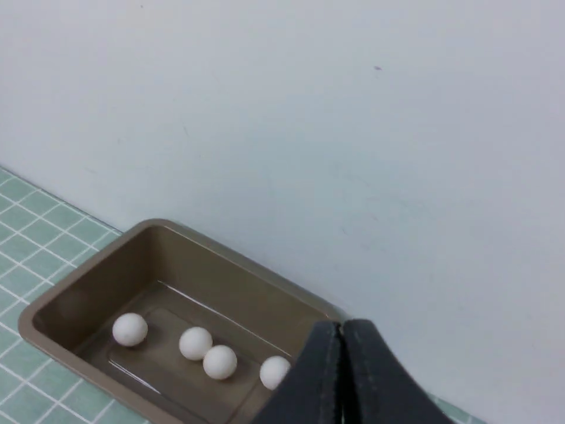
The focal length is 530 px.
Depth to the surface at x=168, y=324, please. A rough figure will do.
0.71 meters
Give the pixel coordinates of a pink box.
Not in this picture
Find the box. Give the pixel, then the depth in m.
x=85, y=277, 0.64 meters
